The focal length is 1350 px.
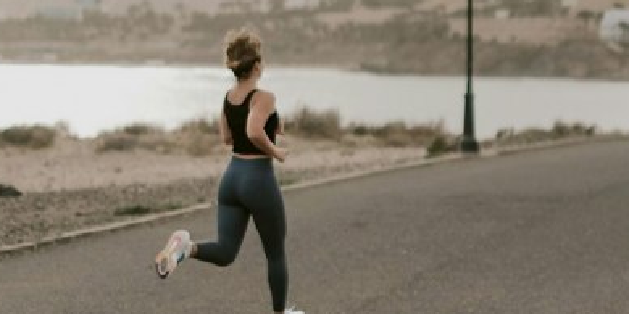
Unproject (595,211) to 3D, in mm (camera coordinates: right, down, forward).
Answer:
(3099, 604, 14808)

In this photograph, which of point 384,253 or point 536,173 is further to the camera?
point 536,173

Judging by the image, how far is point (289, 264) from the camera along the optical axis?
11.1 m

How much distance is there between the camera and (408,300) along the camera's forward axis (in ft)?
31.1

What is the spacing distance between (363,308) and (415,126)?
109 ft

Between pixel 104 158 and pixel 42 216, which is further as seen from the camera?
pixel 104 158

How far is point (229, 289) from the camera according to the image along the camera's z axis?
9968 mm

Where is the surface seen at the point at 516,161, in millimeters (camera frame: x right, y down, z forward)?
(3385, 81, 22483)

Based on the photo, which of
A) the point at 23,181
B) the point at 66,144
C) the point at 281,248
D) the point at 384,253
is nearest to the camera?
the point at 281,248

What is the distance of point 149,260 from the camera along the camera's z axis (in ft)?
37.9

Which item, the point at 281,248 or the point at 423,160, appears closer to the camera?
the point at 281,248

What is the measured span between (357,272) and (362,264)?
0.41 metres

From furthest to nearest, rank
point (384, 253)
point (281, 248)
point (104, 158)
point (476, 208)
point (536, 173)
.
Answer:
point (104, 158) > point (536, 173) > point (476, 208) > point (384, 253) > point (281, 248)

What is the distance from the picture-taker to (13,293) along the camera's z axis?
32.4 ft

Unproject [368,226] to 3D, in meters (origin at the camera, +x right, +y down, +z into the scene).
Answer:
(0.55, 0.70, 13.62)

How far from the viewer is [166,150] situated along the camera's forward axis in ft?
114

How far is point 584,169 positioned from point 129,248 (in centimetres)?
1004

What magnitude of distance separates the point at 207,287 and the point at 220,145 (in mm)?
25518

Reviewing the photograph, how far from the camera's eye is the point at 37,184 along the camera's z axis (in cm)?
2558

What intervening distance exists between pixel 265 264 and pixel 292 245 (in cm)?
116

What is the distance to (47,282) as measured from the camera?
10.4m

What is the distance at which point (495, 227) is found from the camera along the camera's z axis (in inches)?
532

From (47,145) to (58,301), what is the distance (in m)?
29.5
